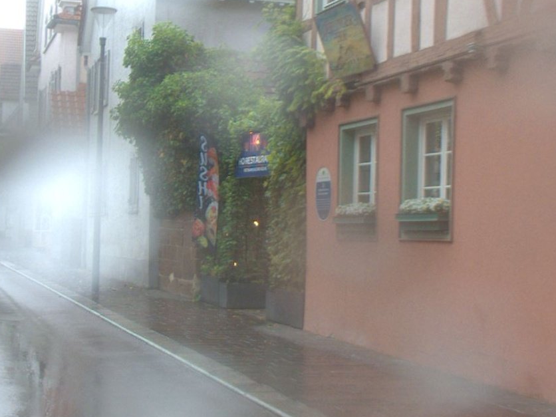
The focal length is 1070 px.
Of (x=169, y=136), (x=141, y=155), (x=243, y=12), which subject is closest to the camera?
(x=169, y=136)

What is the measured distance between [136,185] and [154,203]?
2065mm

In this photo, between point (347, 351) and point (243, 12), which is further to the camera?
point (243, 12)

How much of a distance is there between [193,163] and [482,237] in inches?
346

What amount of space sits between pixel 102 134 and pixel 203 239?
30.9ft

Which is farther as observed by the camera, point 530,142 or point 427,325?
point 427,325

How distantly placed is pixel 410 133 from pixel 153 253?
34.2ft

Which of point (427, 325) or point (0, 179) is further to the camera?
point (0, 179)

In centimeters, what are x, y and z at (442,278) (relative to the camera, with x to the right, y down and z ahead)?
(160, 66, 1076)

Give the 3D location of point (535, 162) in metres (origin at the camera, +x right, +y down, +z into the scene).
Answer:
(2.17, -0.37, 9.39)

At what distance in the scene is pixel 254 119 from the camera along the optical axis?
638 inches

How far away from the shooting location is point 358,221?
486 inches

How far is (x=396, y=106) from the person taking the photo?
38.7 ft

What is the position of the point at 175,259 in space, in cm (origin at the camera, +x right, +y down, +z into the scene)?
(-186, 88, 1952)

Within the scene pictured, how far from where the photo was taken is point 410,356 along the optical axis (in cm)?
1131

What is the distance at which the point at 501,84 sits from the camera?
9933mm

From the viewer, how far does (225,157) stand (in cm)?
1762

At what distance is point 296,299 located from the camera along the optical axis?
571 inches

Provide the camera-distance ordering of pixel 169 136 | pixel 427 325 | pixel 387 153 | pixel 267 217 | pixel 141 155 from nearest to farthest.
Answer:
pixel 427 325
pixel 387 153
pixel 267 217
pixel 169 136
pixel 141 155

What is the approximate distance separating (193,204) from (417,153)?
24.0 feet

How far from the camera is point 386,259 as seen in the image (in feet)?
39.2

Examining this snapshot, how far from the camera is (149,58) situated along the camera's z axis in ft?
61.8

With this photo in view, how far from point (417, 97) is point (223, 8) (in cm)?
1102
